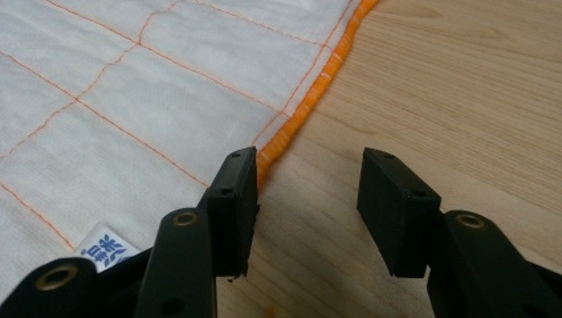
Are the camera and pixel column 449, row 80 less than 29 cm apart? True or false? True.
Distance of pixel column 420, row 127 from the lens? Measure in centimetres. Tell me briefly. About 12.7 cm from the camera.
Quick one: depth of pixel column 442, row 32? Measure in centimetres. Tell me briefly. About 15.6 cm from the camera.
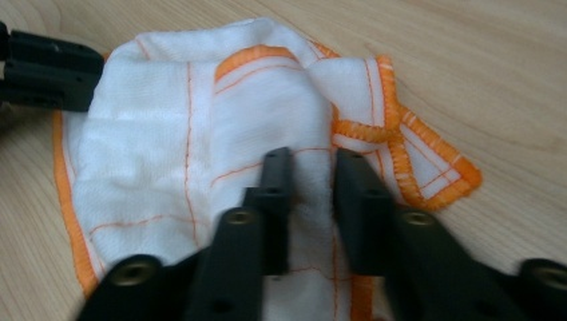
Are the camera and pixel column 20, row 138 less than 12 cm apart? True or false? False.
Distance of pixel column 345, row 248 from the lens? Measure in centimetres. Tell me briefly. About 8.6 cm from the camera.
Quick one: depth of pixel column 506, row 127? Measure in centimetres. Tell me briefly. About 12.5 cm from the camera.
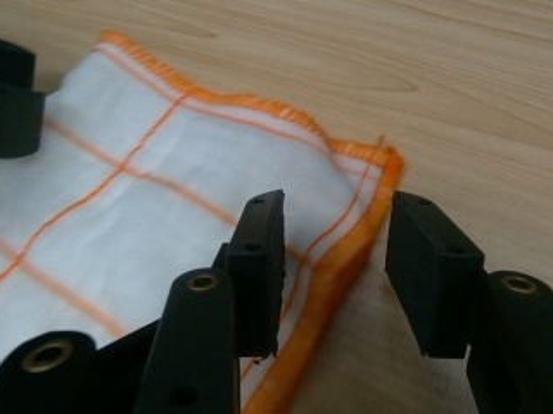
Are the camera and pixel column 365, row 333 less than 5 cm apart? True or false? False.
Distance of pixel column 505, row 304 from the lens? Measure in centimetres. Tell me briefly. About 6.1 cm from the camera.
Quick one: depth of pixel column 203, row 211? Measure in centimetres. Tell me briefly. About 12.0 cm from the camera.
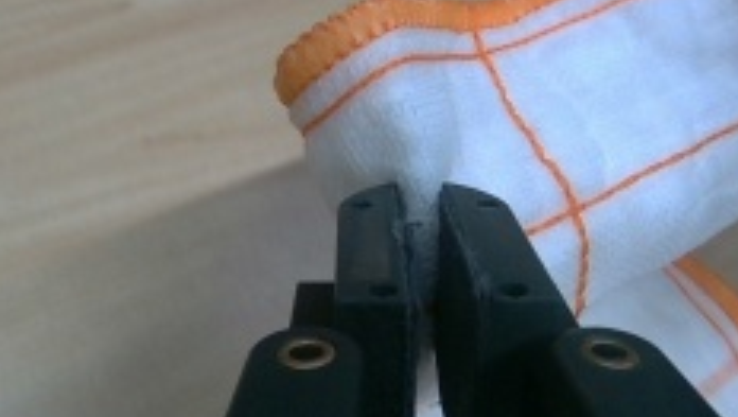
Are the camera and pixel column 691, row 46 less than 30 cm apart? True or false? True.
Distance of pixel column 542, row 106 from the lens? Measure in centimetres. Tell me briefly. About 12.0 cm from the camera.
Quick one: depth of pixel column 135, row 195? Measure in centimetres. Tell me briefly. About 18.9 cm from the camera.
